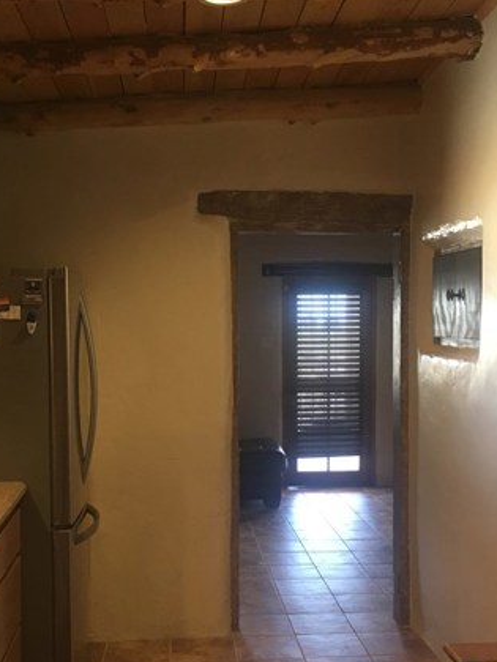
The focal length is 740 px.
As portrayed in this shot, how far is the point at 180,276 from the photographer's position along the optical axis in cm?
366

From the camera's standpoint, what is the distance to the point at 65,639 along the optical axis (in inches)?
115

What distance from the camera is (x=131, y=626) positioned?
3.64 m

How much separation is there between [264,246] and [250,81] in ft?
10.9

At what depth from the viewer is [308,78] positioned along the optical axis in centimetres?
343

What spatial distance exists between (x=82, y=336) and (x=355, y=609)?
2.04 m

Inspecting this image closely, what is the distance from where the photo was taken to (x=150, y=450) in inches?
144

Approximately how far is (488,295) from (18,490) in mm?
1927

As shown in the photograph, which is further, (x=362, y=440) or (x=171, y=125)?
(x=362, y=440)

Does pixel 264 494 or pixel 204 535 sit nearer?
pixel 204 535

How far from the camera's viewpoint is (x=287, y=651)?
11.3ft

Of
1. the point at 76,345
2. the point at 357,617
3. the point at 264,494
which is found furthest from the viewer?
the point at 264,494

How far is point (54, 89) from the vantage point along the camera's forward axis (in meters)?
3.41

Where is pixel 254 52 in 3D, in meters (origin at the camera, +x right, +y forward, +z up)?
(0.02, 2.86, 1.06)

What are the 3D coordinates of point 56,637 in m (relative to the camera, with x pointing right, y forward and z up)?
(-0.77, 2.90, -1.22)

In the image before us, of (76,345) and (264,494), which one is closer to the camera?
(76,345)

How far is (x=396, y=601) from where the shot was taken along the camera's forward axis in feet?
12.4

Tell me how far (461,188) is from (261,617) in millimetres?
2362

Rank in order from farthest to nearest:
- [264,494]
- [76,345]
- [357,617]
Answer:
[264,494] > [357,617] > [76,345]

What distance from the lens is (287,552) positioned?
4952mm

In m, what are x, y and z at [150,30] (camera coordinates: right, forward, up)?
(-0.37, 2.83, 1.14)

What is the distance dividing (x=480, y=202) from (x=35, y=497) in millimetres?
2083

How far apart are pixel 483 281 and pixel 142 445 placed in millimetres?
1803
